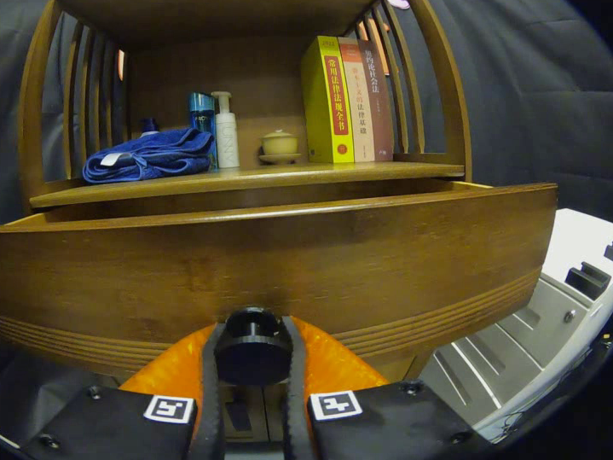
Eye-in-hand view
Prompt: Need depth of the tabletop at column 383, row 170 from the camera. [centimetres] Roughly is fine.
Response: 29 centimetres.

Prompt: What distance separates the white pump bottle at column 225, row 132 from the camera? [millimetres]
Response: 529 millimetres.

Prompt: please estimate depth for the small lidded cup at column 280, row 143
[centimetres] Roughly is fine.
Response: 53 centimetres.

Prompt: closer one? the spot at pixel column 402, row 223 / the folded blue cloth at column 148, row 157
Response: The spot at pixel column 402, row 223.

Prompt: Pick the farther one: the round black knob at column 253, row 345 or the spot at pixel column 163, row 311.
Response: The spot at pixel column 163, row 311.

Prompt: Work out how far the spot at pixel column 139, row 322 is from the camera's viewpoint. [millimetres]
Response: 136 millimetres.

